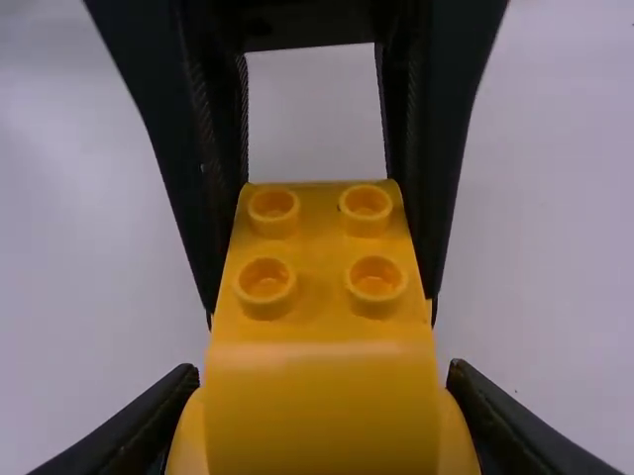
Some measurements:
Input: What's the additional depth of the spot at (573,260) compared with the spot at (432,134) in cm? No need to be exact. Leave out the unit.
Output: 7
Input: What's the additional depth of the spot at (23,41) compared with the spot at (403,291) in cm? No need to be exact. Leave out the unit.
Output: 22
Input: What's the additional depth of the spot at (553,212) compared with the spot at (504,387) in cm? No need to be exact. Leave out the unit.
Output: 5
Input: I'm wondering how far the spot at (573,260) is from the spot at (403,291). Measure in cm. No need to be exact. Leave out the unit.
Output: 11
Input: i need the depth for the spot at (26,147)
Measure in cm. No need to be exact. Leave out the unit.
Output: 19
